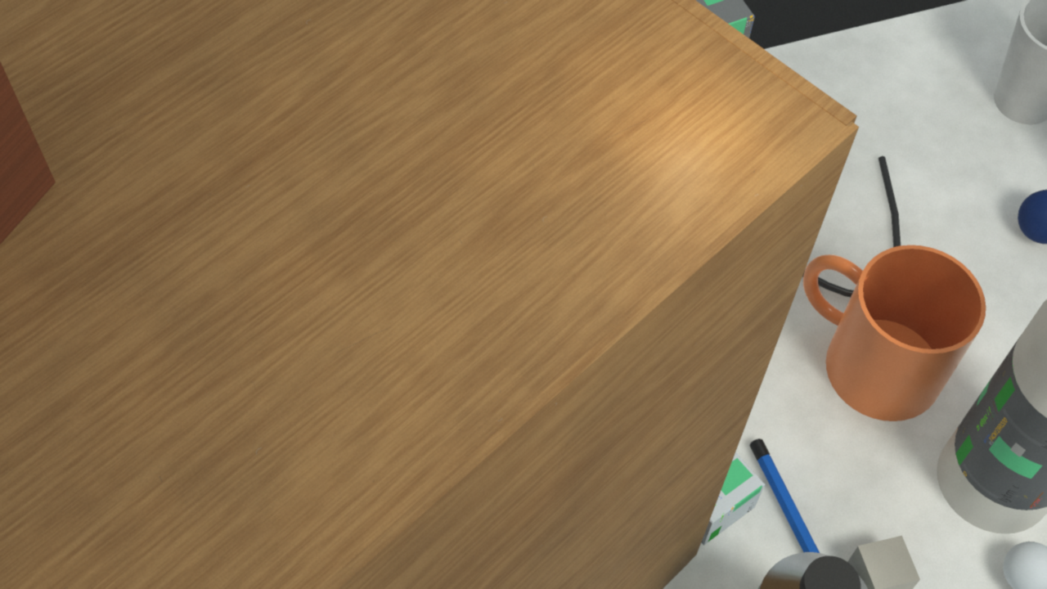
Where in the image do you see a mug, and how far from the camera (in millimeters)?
(909, 312), 932 millimeters

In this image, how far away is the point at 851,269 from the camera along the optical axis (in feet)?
2.875

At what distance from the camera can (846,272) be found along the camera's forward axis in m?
0.878

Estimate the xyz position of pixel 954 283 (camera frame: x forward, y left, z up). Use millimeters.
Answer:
(879, -283, 7)

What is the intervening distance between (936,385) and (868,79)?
0.989ft

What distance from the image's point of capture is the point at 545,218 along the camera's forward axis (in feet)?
1.518

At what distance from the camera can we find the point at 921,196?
1.012 metres

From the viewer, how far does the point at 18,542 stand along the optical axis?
1.302ft

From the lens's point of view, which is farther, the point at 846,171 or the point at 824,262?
the point at 846,171

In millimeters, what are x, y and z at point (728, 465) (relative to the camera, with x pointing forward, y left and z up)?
(735, -112, -93)

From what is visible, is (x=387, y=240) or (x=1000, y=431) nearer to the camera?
(x=387, y=240)

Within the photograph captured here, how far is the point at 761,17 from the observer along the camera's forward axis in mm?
2385

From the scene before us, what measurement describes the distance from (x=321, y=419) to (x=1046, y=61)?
74.7 centimetres

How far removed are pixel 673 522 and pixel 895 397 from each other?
23.5 cm

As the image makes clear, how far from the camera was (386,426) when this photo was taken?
1.377 feet

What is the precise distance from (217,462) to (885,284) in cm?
60.3

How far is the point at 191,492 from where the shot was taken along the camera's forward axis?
40.7 centimetres

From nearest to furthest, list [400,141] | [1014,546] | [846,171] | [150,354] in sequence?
1. [150,354]
2. [400,141]
3. [1014,546]
4. [846,171]
